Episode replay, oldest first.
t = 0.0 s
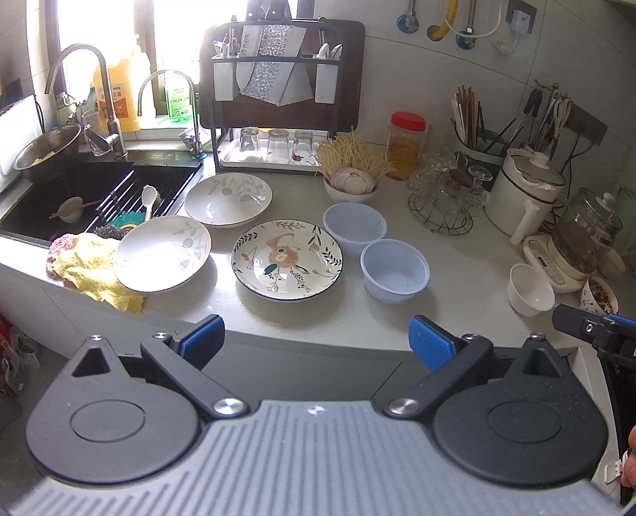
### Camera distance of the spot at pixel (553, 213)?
Somewhere near 29.7 inches.

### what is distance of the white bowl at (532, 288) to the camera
Estimated at 19.8 inches.

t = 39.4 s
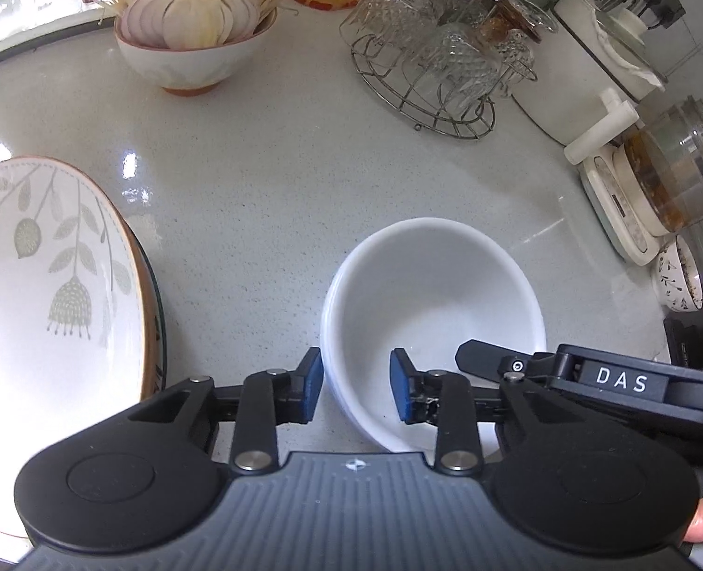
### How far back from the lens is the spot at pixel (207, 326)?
It's roughly 7.0 inches from the lens.

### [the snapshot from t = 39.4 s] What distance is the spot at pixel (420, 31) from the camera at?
Roughly 8.4 inches from the viewpoint.

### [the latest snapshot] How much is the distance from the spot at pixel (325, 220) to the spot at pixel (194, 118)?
About 4.9 inches.

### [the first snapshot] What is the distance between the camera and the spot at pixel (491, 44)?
It's about 21.4 inches away.

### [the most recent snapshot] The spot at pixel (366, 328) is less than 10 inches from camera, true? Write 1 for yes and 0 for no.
1

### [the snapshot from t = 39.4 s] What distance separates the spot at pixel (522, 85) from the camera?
The camera is 14.0 inches from the spot at pixel (522, 85).

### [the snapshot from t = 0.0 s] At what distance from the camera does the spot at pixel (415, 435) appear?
Its depth is about 1.9 inches.

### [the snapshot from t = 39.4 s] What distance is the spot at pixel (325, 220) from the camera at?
8.8 inches or so.

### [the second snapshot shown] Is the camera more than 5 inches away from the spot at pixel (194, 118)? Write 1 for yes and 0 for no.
1

